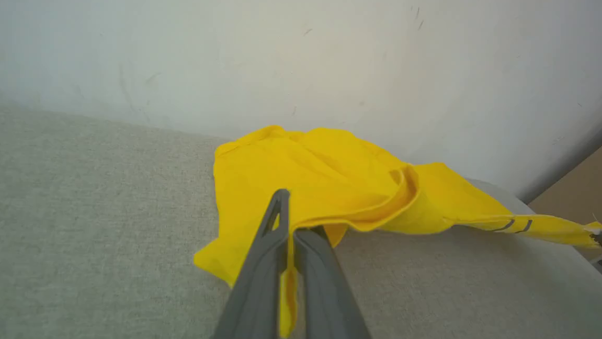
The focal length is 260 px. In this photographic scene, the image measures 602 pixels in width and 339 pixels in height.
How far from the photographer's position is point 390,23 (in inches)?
15.73

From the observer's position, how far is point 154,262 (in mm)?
163

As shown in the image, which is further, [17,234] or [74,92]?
[74,92]

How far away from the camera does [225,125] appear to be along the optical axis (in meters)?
0.46

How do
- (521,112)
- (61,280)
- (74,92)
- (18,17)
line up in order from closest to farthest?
(61,280)
(18,17)
(74,92)
(521,112)

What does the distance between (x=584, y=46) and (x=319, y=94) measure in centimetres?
61.7

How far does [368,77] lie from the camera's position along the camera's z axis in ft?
1.50

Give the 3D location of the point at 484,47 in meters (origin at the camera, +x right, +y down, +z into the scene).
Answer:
(0.347, -0.231, 0.472)

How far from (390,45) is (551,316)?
16.17 inches

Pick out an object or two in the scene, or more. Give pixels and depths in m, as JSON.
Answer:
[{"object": "pale wall", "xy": [280, 56], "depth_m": 0.395}]

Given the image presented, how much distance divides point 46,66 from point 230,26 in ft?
0.83

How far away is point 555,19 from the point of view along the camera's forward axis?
46.3 cm

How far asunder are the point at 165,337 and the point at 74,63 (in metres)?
0.39

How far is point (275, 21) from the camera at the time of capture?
0.36 metres

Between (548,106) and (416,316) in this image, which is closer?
(416,316)

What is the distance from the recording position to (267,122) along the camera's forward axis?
472mm

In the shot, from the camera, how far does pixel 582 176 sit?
81.8 centimetres

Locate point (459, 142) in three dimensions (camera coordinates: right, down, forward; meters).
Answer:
(0.401, -0.069, 0.650)
